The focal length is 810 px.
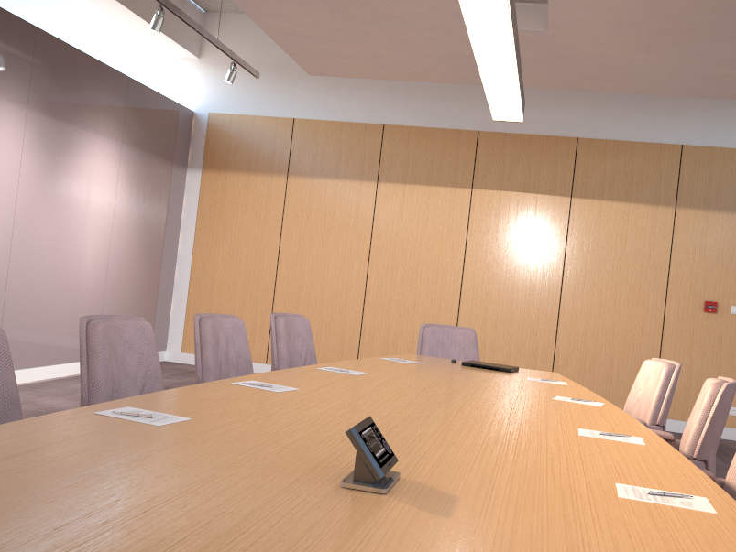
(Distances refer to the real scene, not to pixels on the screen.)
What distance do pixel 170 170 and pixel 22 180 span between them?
106 inches

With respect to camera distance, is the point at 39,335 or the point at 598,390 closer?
the point at 39,335

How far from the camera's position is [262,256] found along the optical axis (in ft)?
31.5

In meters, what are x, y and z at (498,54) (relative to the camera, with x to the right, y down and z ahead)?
(0.64, -1.09, 3.97)

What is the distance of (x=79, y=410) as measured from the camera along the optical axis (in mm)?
2386

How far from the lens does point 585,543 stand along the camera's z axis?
1.62 meters

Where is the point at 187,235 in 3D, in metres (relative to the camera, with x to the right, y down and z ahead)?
(-2.18, -0.49, 9.80)

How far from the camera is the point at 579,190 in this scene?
29.0 ft

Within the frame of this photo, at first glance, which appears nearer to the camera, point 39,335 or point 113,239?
point 39,335

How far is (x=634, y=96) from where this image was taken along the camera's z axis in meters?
8.75

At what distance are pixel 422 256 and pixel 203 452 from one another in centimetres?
725

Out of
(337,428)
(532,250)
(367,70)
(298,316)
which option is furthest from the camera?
(532,250)

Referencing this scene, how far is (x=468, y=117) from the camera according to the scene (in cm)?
913

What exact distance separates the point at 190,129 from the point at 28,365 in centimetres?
374

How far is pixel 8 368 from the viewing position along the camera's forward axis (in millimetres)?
2695

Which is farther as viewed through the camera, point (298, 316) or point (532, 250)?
point (532, 250)

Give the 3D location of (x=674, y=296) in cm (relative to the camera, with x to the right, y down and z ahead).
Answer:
(324, 21, 859)

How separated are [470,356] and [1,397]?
4.08 m

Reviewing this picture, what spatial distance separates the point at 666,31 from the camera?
5.39 meters

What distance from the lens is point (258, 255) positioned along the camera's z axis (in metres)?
9.60

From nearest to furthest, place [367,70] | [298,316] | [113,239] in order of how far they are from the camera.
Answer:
[298,316], [367,70], [113,239]

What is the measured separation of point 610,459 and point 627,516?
2.33ft

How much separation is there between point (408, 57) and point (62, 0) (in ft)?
11.3
